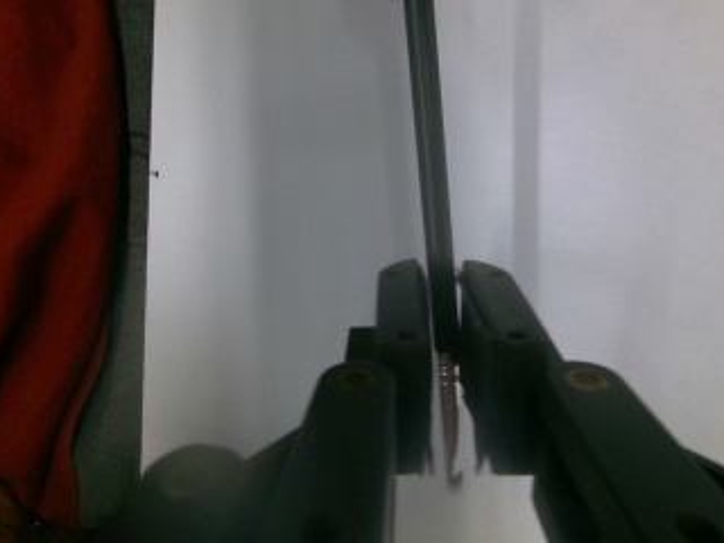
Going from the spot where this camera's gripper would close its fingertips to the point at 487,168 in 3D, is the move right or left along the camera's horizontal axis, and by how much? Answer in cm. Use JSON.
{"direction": "right", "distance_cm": 1.8}

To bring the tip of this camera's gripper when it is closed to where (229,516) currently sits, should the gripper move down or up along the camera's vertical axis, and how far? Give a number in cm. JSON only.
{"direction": "down", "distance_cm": 1.8}

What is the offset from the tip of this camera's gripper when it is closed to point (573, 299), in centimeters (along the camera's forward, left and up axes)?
(2.2, -4.2, 0.0)

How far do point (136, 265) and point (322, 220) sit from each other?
0.119 m

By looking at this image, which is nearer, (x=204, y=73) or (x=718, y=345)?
(x=718, y=345)

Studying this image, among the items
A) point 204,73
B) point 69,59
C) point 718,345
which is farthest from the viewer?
point 69,59

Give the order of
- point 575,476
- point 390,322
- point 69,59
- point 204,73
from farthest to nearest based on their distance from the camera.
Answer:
1. point 69,59
2. point 204,73
3. point 390,322
4. point 575,476

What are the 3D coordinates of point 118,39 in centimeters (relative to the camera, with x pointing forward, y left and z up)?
(22.0, 10.6, 10.1)

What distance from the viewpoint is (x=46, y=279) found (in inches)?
8.27

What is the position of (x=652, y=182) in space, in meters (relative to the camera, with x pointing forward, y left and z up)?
(0.127, -0.079, 0.024)

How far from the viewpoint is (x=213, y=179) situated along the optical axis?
0.151 m

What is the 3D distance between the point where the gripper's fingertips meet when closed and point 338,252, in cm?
4.3

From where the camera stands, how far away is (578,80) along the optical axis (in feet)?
0.423

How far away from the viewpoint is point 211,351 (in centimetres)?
15.5

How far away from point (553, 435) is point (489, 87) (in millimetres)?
101

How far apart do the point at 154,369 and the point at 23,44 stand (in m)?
0.163

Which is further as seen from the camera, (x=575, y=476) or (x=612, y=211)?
(x=612, y=211)

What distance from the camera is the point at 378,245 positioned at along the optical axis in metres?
0.143

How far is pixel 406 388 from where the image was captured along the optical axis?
77 mm

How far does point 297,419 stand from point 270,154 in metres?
0.080

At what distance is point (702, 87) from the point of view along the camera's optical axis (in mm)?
123

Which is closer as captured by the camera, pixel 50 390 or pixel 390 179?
pixel 390 179

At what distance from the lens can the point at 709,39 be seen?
122 mm

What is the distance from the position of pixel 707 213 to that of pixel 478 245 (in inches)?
2.41

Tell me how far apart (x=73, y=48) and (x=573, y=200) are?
0.220 m

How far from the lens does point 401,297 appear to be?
0.090 metres

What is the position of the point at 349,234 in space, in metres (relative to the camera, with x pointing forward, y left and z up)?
(0.144, 0.003, 0.011)
